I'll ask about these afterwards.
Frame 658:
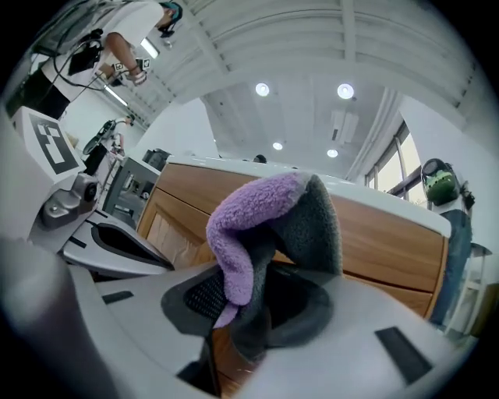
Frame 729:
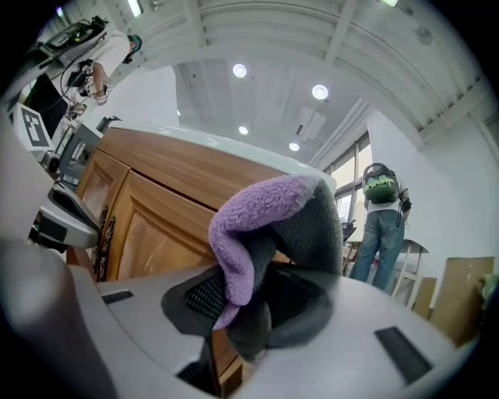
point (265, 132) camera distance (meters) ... 5.1
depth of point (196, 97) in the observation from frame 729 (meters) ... 3.9
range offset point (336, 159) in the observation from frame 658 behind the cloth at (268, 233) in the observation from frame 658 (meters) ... 4.4
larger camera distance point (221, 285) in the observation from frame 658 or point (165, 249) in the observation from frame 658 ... point (165, 249) in the observation from frame 658
